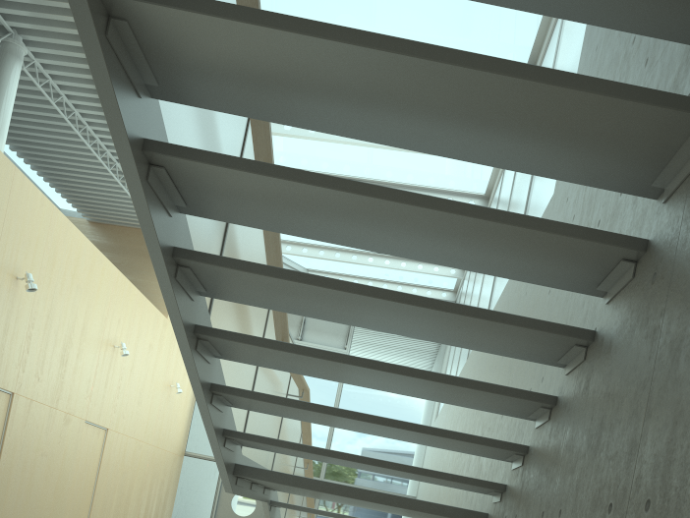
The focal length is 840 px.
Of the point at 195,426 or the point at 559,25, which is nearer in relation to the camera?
the point at 559,25

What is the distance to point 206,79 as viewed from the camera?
254 cm

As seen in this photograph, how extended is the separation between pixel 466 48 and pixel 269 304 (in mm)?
6105

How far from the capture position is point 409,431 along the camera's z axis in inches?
152

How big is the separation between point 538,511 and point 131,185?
1.89 m

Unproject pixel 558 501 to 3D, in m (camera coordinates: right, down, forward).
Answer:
(0.76, 0.83, 2.84)

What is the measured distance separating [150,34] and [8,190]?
6.84 m

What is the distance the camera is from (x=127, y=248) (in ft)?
48.1

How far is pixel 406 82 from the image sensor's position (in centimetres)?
231

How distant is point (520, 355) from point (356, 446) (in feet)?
44.1

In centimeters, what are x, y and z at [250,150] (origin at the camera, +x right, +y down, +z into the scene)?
(-43, -47, 419)

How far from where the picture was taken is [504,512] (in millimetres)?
4039

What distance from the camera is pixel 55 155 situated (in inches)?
473

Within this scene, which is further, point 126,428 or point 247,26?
point 126,428

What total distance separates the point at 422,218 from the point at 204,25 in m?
0.81

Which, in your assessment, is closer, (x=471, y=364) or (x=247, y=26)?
(x=247, y=26)

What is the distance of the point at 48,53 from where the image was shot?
30.9 ft

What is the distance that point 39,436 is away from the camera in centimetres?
977

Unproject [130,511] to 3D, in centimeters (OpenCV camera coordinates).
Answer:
(-358, 405, 1341)

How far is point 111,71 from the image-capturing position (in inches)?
94.5

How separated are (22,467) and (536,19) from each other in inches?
275

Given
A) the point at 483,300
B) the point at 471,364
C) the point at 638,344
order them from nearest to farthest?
1. the point at 638,344
2. the point at 471,364
3. the point at 483,300

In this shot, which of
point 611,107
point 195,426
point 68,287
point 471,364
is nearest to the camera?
point 611,107
